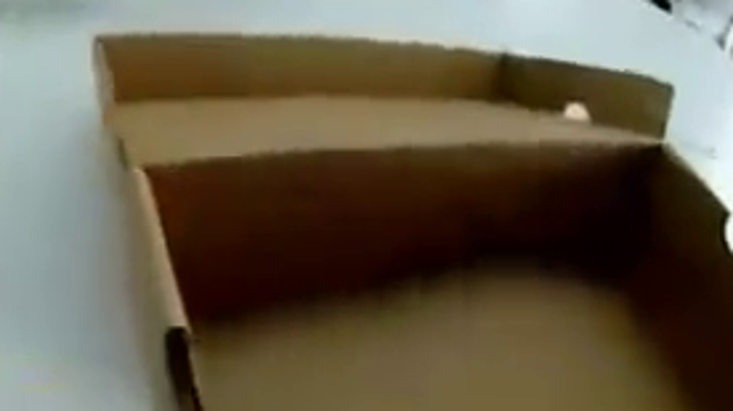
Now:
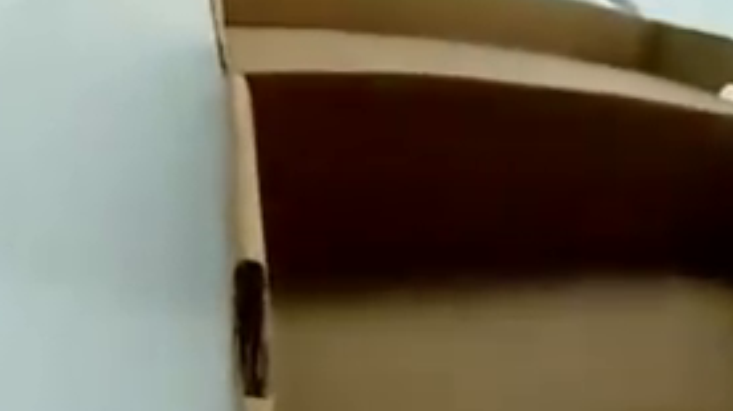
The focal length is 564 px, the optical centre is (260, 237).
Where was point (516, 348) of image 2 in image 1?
[414, 390]
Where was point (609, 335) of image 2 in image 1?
[503, 380]
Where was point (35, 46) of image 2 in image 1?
out of view
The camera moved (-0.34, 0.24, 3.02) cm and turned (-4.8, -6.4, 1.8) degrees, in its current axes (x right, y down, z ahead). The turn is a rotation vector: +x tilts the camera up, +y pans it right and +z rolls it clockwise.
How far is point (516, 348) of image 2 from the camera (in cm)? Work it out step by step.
Match in image 1: (414, 390)
Lens distortion: too large to triangulate
Depth by eye ≈ 19.0 cm
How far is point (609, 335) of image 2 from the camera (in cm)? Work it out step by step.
Match in image 1: (503, 380)
Lens distortion: too large to triangulate
Depth by eye ≈ 19.4 cm
